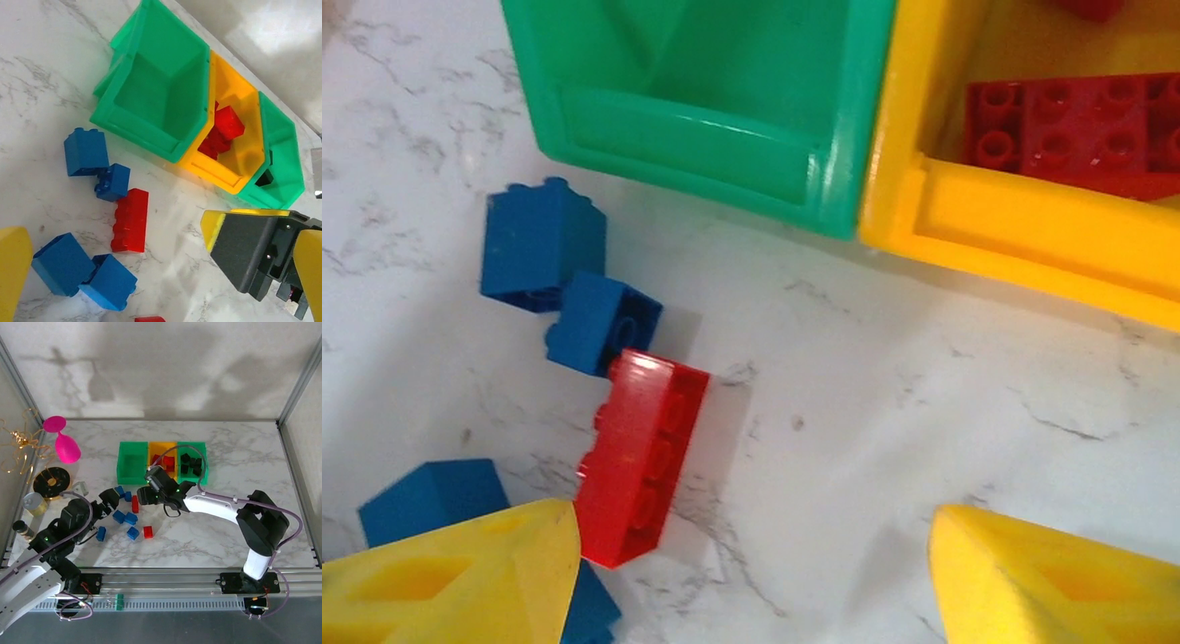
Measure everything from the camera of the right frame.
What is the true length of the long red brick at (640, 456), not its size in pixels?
~63 mm
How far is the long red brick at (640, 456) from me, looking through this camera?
~157 mm
